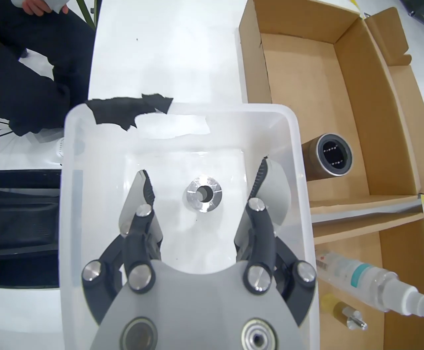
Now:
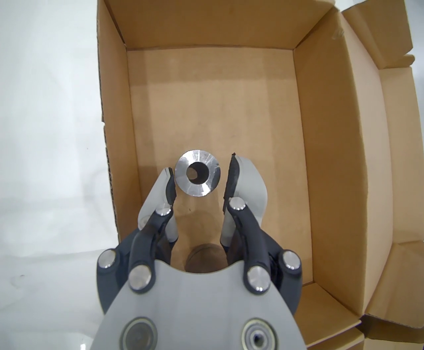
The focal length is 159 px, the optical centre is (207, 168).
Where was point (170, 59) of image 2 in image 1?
[265, 39]
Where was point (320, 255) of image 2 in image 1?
[372, 168]
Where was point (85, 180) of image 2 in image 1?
[213, 98]
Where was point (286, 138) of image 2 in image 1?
[336, 91]
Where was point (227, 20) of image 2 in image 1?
[303, 19]
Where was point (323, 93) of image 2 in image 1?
[357, 62]
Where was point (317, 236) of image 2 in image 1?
[367, 155]
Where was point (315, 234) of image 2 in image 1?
[365, 155]
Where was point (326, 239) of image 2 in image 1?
[375, 152]
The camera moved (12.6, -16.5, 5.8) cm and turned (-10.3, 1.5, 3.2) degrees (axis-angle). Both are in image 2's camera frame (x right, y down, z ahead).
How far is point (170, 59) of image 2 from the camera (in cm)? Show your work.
In image 1: (265, 39)
Lens distortion: too large to triangulate
Depth by eye: about 17.0 cm
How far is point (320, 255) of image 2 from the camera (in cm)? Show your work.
In image 1: (372, 168)
Lens distortion: too large to triangulate
Depth by eye: about 18.2 cm
